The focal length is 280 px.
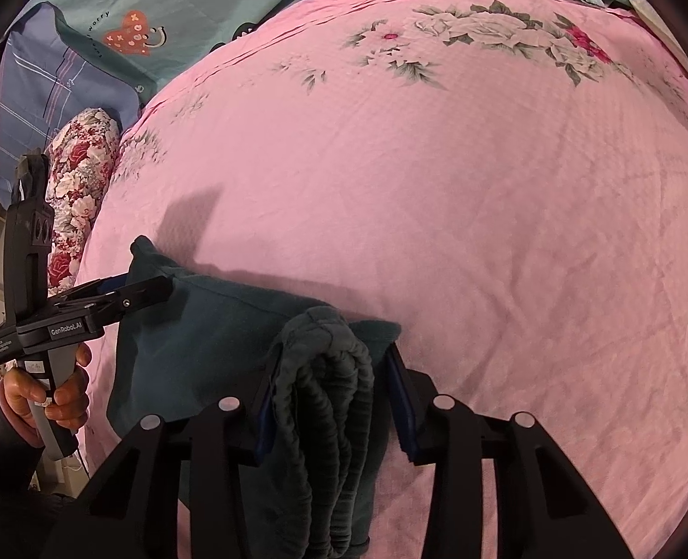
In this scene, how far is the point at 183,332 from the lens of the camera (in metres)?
0.166

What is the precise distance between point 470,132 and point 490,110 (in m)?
0.030

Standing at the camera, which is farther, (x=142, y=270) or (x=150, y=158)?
(x=150, y=158)

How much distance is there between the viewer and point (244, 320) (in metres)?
0.144

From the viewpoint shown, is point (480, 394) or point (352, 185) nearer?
point (480, 394)

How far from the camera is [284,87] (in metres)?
0.247

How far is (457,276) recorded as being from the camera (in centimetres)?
12.7

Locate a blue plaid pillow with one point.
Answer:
(33, 83)

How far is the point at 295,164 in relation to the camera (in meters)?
0.196

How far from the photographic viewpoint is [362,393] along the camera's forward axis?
105mm

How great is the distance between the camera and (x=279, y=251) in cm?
17.5

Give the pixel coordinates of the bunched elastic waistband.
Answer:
(323, 393)

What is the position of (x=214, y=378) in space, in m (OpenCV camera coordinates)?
(-0.076, 0.058, 0.144)

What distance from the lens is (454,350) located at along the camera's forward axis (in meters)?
0.116

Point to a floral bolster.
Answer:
(78, 167)

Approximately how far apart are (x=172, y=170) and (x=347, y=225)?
28.0 cm

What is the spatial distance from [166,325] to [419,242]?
0.182m

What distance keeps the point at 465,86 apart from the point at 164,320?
0.955 feet

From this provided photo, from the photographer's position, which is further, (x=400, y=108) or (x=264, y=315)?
(x=400, y=108)

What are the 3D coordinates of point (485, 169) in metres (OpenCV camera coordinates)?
(0.082, -0.064, 0.138)
